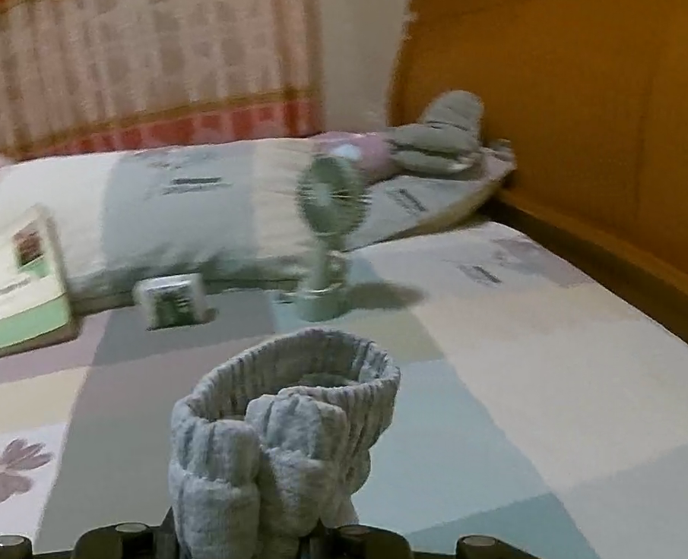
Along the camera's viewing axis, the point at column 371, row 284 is 83.1 centimetres out.
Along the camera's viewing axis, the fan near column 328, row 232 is 70.5 centimetres out.
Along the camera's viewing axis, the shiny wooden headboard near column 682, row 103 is 61.9 centimetres out.
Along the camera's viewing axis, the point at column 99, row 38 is 218.3 centimetres out.
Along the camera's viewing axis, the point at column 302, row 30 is 238.4 centimetres out.
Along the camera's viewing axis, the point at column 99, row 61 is 221.8 centimetres out.
